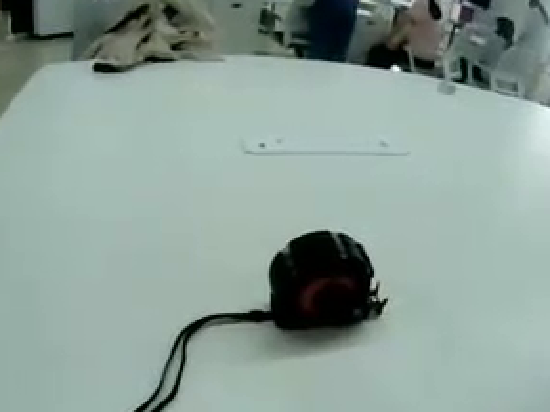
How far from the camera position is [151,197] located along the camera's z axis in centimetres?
49.0

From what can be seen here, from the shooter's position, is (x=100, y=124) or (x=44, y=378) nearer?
(x=44, y=378)

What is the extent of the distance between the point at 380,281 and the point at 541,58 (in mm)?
4249

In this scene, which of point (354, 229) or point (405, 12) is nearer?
point (354, 229)

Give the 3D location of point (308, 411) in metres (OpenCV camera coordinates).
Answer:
(0.025, 0.158, 0.284)

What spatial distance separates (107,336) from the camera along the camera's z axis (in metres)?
0.316

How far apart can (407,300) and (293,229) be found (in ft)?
0.507

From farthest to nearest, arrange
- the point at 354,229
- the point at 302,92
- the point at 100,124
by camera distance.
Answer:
1. the point at 302,92
2. the point at 100,124
3. the point at 354,229

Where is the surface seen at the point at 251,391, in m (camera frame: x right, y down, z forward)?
(-0.020, 0.145, 0.293)

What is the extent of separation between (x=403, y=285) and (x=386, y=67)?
3108 mm

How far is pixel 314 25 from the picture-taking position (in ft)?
9.186

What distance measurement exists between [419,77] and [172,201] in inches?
43.27

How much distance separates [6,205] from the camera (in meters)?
0.440

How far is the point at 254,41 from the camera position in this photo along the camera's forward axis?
3079 mm

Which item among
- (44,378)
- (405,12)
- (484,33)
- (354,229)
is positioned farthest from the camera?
(484,33)

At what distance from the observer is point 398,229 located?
502 mm

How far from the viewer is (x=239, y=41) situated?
9.990 ft

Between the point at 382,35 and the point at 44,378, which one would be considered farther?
the point at 382,35

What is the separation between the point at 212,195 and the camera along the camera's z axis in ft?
1.666

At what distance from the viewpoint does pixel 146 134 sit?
62.7 cm

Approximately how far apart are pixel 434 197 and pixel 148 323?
0.453m

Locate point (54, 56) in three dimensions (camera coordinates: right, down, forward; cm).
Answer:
(-237.4, -166.4, 372.0)

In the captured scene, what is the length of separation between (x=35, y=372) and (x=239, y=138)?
0.473 metres
